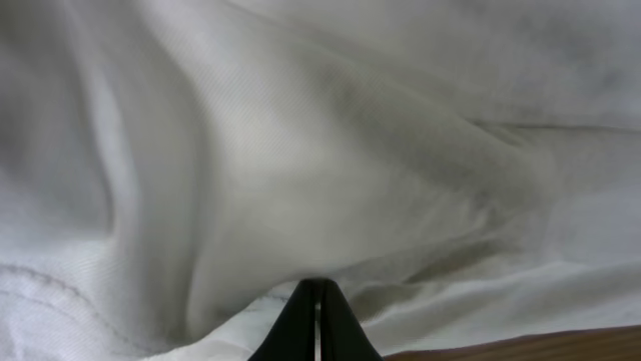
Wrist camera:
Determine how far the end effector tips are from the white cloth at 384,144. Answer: The gap is 4.8 cm.
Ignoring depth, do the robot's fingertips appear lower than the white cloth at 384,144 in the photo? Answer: Yes.
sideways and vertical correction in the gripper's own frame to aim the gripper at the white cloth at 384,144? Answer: You'd move 1.7 cm to the right and 4.4 cm up.
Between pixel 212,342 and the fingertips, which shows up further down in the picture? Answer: Pixel 212,342 is further down in the picture.
